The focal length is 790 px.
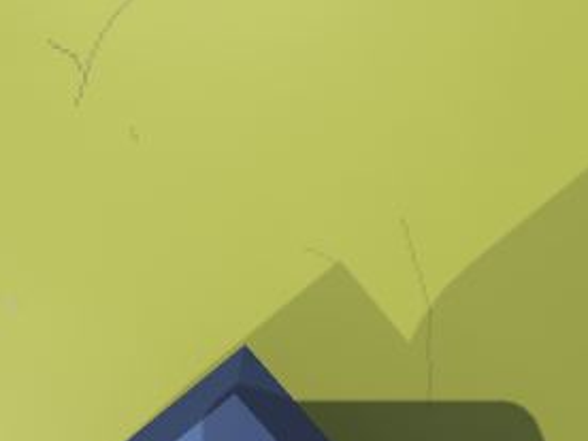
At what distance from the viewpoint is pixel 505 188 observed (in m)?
0.129

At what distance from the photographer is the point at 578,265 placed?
130mm

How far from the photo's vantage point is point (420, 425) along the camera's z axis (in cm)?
13.3

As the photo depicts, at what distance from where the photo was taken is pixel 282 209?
129 mm

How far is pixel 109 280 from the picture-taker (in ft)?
0.428
